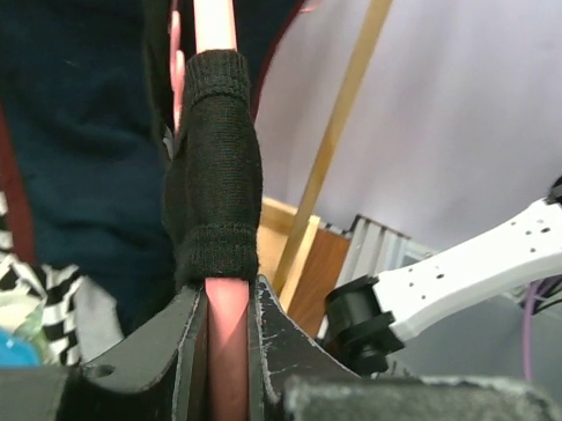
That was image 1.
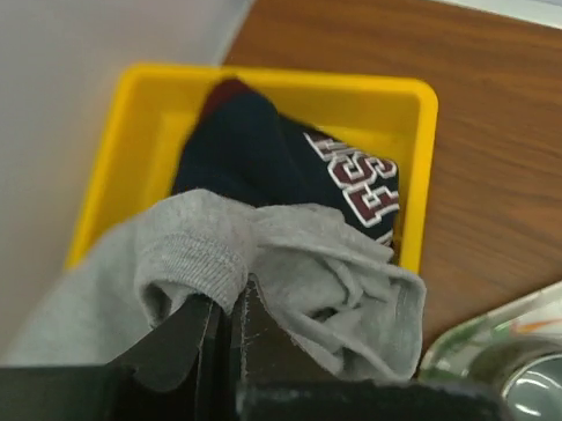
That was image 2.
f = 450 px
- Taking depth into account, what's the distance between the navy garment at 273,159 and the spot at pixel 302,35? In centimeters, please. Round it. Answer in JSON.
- {"result_cm": 20}
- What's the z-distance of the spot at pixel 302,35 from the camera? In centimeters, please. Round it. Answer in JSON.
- {"result_cm": 42}
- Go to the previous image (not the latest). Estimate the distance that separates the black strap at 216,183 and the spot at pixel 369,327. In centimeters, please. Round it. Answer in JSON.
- {"result_cm": 38}
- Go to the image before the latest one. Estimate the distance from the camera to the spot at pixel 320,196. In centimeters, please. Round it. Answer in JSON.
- {"result_cm": 80}
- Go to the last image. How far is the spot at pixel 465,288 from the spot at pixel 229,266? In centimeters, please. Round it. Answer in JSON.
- {"result_cm": 27}
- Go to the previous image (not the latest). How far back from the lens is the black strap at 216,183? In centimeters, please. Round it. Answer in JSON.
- {"result_cm": 12}
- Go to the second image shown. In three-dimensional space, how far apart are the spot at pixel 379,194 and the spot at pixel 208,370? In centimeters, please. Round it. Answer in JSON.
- {"result_cm": 23}
